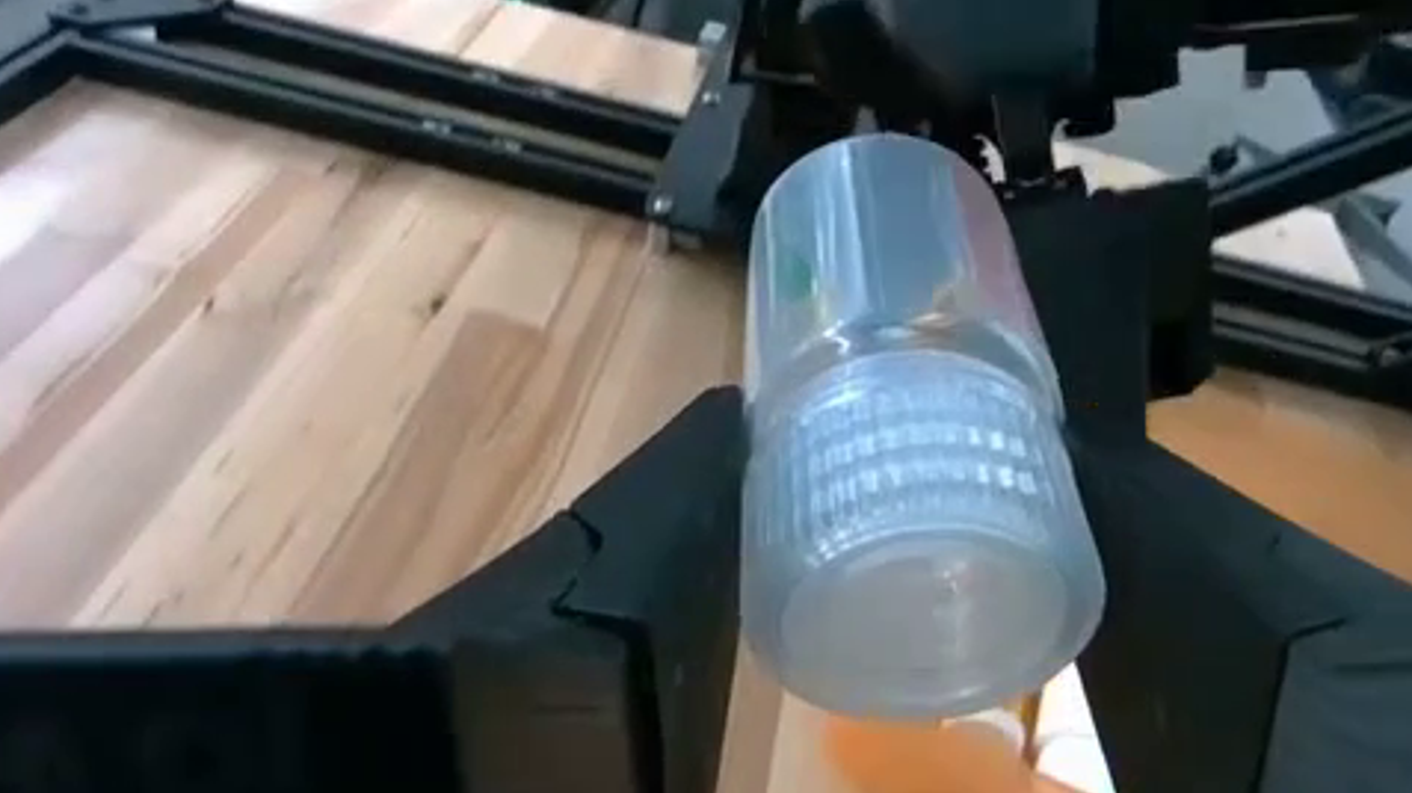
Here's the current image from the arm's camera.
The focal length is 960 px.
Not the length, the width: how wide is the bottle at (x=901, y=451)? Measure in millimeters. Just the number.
30
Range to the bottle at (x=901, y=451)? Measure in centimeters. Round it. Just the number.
8
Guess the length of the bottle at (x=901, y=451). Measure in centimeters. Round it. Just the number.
7
